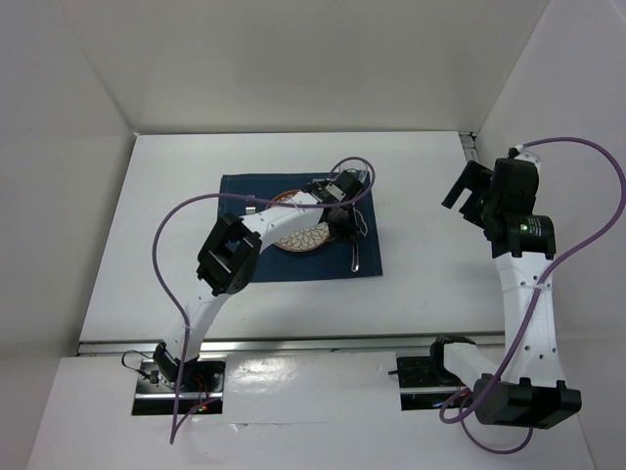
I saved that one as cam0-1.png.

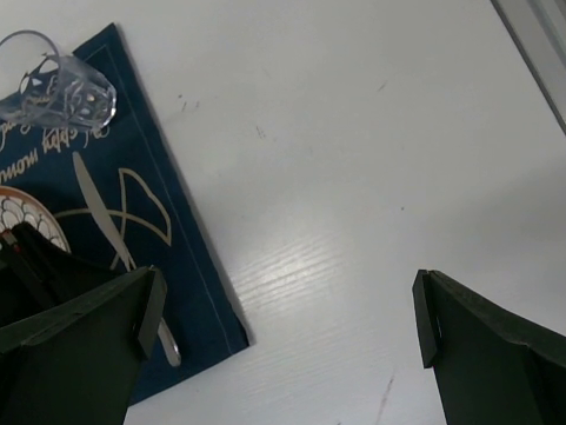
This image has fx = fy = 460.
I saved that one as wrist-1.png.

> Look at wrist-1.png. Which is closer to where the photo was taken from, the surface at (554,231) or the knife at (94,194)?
the surface at (554,231)
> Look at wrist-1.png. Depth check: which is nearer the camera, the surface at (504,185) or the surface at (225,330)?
the surface at (504,185)
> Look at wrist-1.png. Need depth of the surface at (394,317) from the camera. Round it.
about 0.41 metres
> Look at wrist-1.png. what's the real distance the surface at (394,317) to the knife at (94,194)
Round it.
about 0.33 metres
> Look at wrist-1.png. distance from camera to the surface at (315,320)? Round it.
about 0.43 metres
